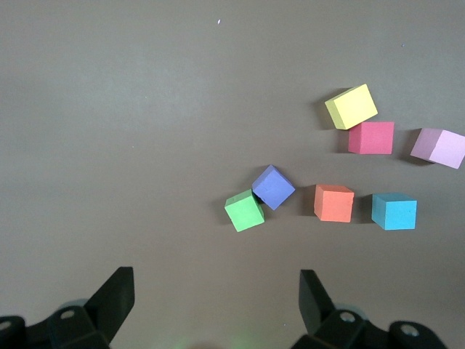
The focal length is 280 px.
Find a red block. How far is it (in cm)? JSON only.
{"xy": [372, 138], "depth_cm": 52.5}
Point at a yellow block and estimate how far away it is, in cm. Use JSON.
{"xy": [352, 106], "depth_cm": 51.4}
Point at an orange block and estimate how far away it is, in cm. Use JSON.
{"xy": [334, 203], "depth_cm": 55.1}
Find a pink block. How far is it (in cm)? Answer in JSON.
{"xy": [438, 147], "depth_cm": 51.8}
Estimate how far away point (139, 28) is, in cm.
55.1
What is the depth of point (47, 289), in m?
0.673
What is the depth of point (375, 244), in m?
0.629
